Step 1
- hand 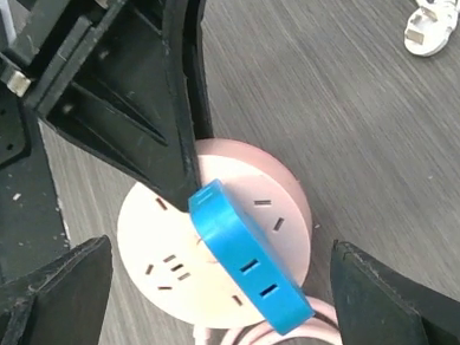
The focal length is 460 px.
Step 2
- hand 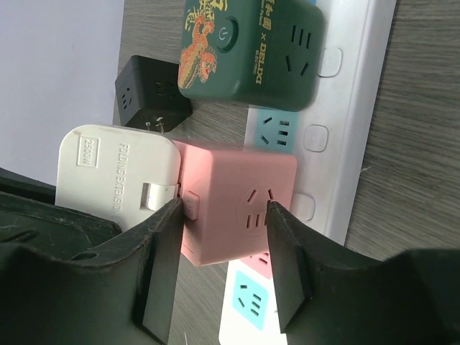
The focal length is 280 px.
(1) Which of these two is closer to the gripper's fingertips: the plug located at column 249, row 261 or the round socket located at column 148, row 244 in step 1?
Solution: plug
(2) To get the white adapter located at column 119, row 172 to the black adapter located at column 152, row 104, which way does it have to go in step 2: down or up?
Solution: up
